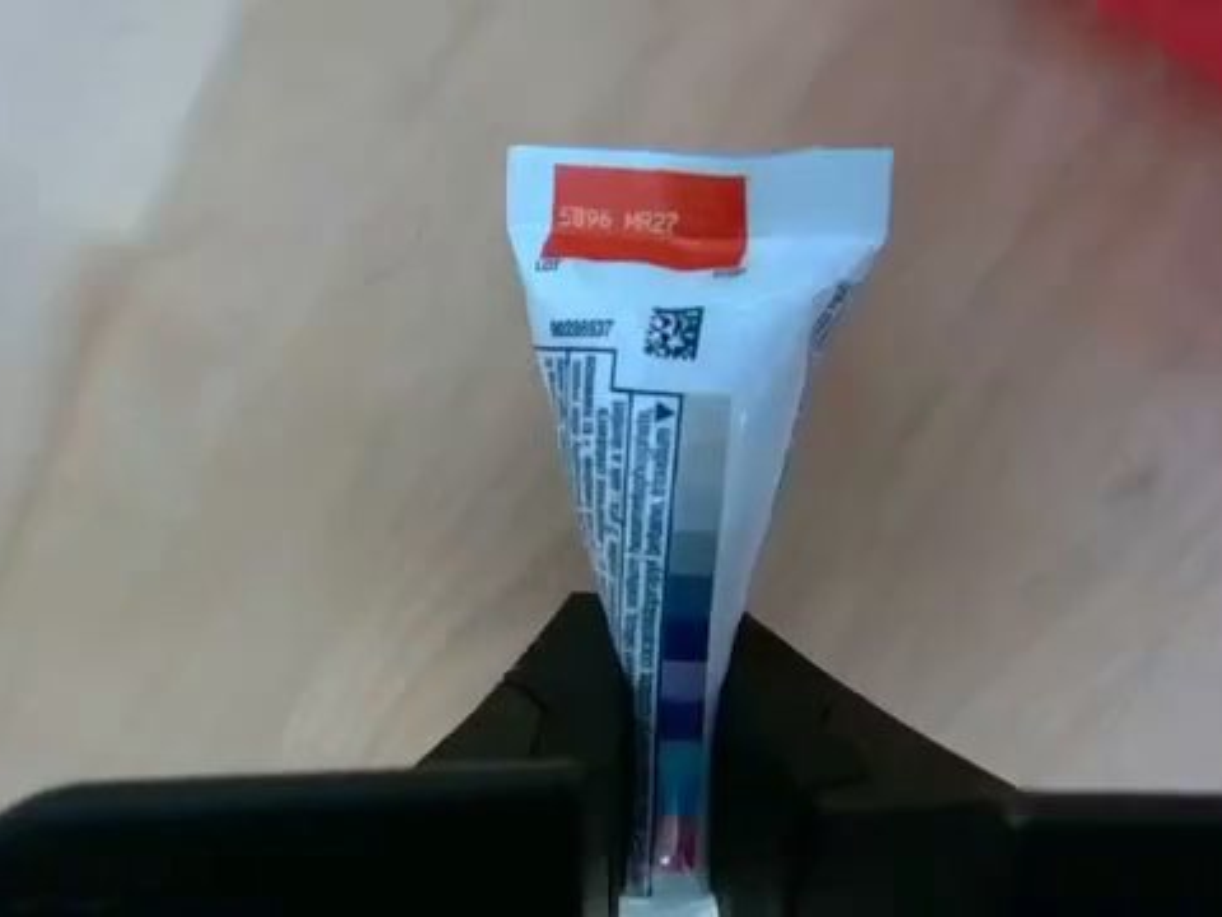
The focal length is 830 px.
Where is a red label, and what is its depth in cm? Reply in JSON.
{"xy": [660, 217], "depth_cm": 7.8}
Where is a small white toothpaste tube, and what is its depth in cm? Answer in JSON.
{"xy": [696, 255], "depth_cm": 7.8}
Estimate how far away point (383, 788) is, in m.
0.04
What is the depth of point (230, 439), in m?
0.11
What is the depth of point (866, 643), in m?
0.11
